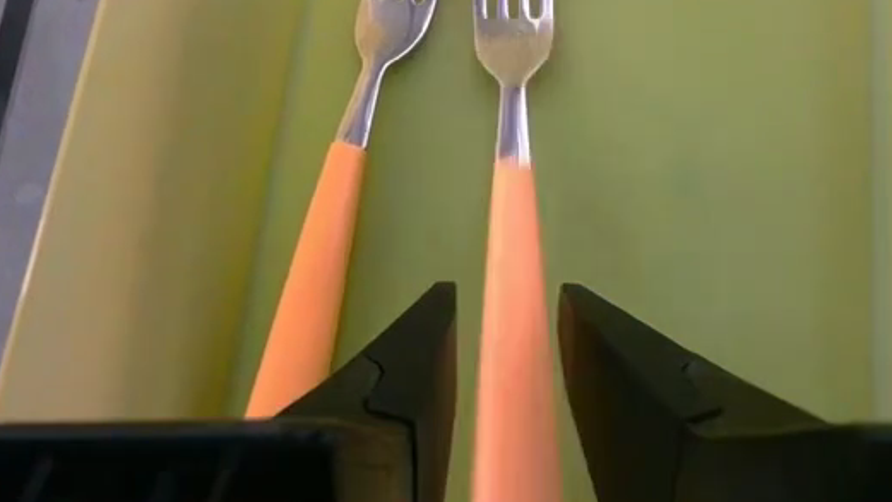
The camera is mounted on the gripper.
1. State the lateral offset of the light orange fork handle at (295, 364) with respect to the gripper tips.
Left by 5.1cm.
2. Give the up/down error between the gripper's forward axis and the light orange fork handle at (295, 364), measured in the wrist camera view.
Down by 2.8cm.
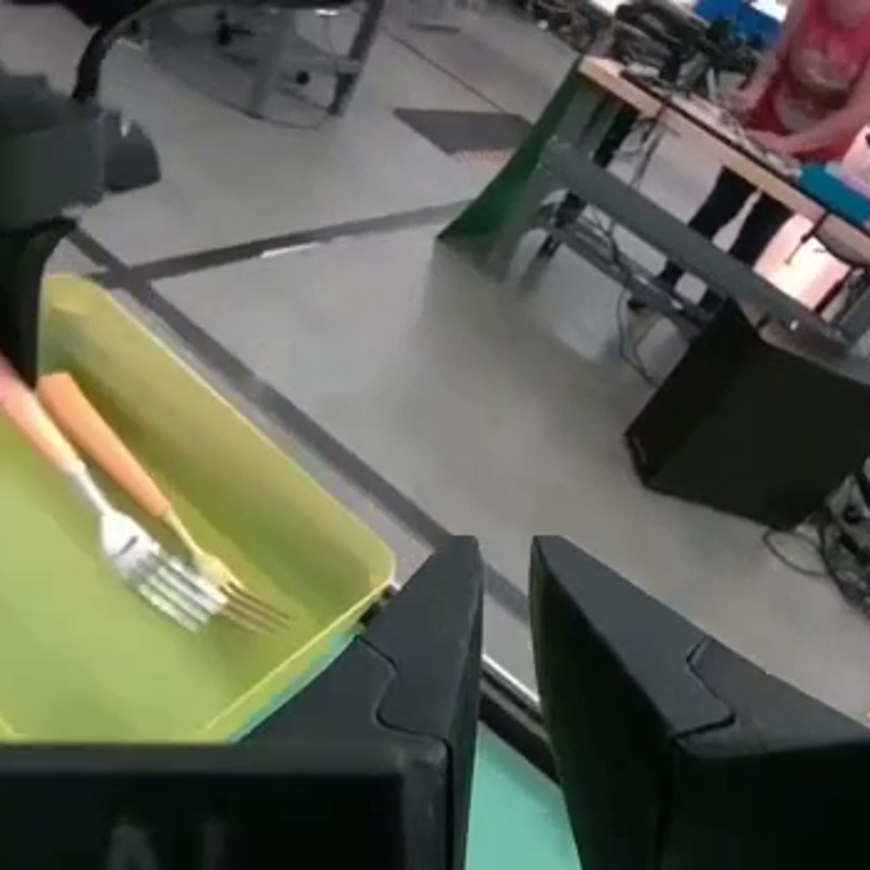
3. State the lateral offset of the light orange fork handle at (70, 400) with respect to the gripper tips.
Left by 21.9cm.
